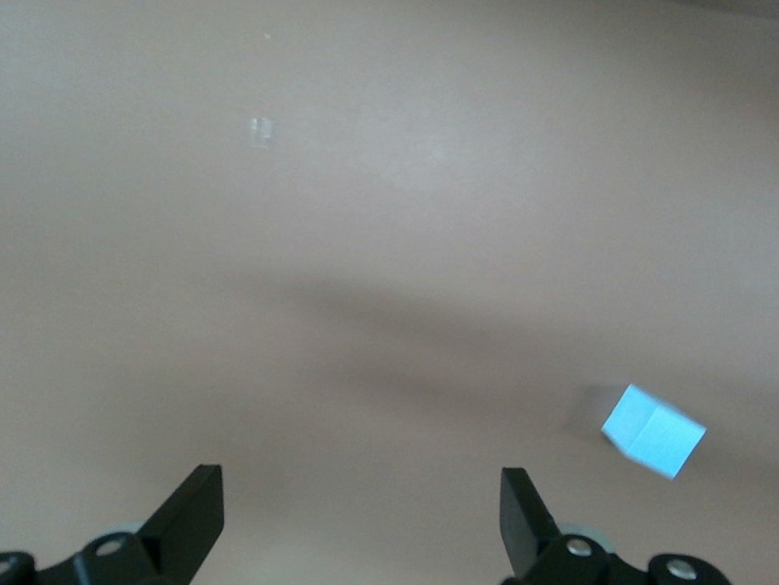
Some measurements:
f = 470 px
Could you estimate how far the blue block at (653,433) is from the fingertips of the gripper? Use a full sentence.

Distance from the claw tips to the blue block at (653,433) is estimated at 422 mm.

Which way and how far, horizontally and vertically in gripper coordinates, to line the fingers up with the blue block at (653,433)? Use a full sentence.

To line the gripper up with the blue block at (653,433) in its own frame, it should move 274 mm to the right and 102 mm down.

